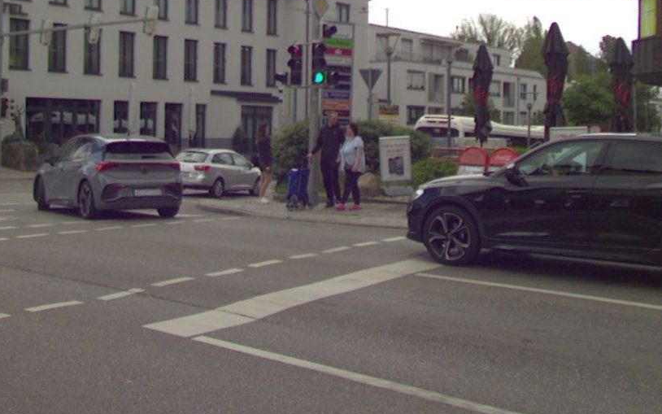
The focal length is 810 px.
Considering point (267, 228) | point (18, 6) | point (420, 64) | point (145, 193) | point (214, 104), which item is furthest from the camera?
point (420, 64)

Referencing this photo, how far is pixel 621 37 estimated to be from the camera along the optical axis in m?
22.0

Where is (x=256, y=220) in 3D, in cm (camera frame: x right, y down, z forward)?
(-131, 23, 1412)

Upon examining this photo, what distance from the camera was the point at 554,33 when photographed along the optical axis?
18.9 m

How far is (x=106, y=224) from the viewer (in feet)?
43.2

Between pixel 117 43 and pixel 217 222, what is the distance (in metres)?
29.9

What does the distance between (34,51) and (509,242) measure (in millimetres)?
33472

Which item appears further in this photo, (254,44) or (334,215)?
(254,44)

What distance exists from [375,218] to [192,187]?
129 inches

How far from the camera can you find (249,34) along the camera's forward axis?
1932 inches

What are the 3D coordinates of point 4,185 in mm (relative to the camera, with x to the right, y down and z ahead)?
(-11009, -687, 26551)

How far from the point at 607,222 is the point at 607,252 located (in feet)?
0.91

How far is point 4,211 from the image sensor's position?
1564 centimetres

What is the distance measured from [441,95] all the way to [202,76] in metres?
30.9

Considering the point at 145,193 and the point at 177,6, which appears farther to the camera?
the point at 177,6

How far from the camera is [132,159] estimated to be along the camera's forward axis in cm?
1360

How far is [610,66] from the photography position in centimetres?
2206

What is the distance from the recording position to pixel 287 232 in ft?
39.7

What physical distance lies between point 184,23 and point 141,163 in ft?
107

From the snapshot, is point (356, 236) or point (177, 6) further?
point (177, 6)

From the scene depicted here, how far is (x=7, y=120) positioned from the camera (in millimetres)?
36361

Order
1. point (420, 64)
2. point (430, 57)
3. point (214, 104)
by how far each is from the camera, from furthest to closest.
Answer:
1. point (430, 57)
2. point (420, 64)
3. point (214, 104)

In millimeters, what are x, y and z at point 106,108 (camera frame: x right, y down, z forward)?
(-11585, -4899, 40800)
